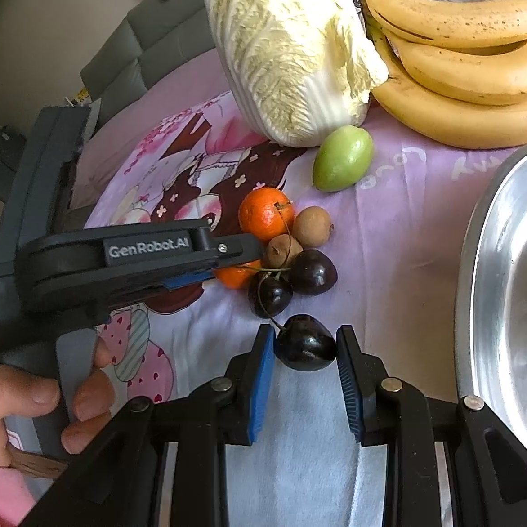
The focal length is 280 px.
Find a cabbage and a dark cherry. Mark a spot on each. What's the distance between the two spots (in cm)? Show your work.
Cabbage: pixel (293, 42), depth: about 12.4 cm
Dark cherry: pixel (305, 343), depth: about 11.2 cm
Difference in the image plane: about 16.2 cm
Depth difference = 12.4 - 11.2 = 1.2 cm
Straight-line distance = sqrt(difference in the image plane^2 + depth difference^2) = sqrt(16.2^2 + 1.2^2) = 16.2 cm
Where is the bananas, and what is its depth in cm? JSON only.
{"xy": [468, 73], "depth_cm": 12.7}
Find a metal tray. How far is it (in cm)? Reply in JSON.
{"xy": [517, 392], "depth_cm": 9.3}
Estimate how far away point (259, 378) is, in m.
0.085
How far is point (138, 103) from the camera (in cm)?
90.9
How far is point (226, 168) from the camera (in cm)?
27.1
